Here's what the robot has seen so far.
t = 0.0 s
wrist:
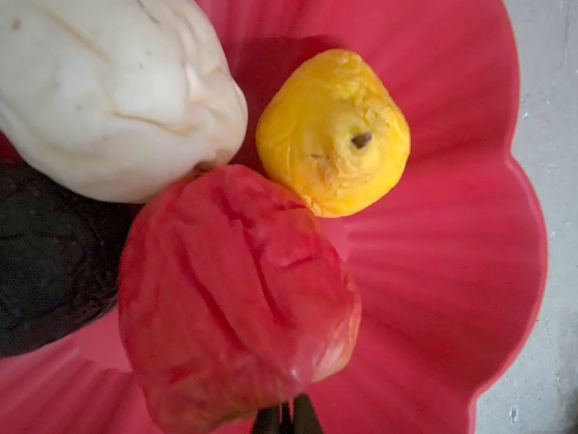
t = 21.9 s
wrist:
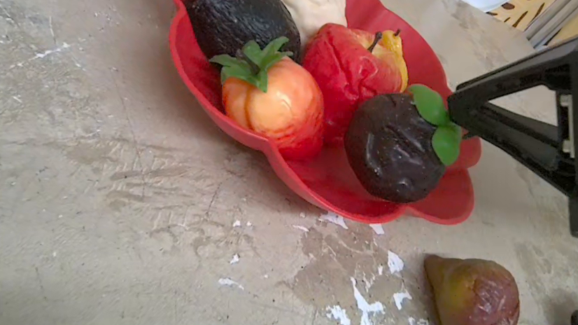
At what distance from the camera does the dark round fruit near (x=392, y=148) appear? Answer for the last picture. I'd estimate 25.2 centimeters.
